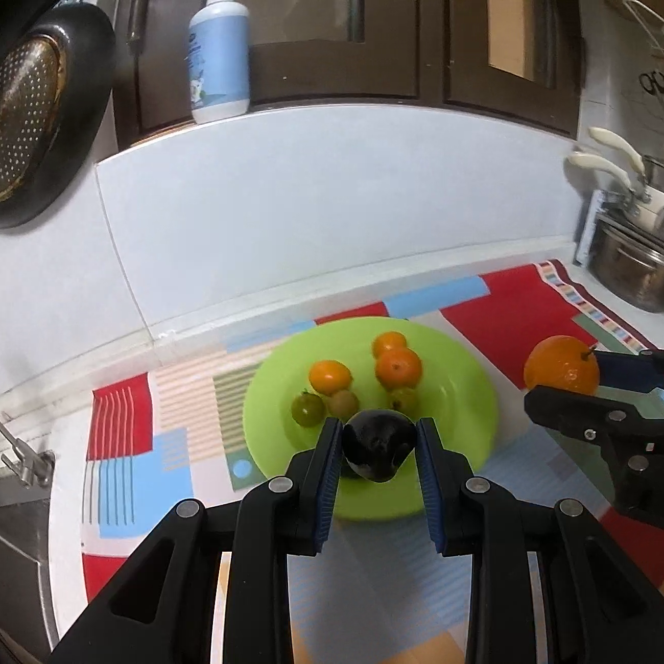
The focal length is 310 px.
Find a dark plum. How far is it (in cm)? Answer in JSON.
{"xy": [379, 446], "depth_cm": 10.5}
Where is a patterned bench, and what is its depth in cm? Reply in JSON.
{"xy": [525, 317], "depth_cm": 37.9}
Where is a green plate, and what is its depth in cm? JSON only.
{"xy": [463, 408], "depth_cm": 25.8}
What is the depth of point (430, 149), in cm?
29.8
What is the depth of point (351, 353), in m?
0.32
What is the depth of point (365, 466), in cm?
10.6
